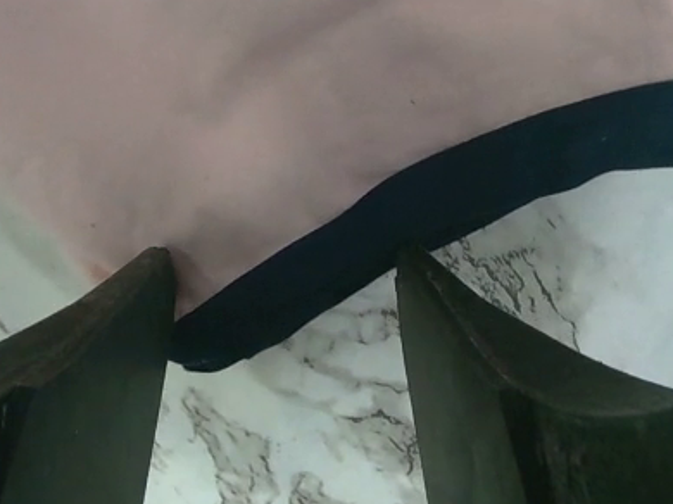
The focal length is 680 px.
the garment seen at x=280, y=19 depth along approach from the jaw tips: 3 cm
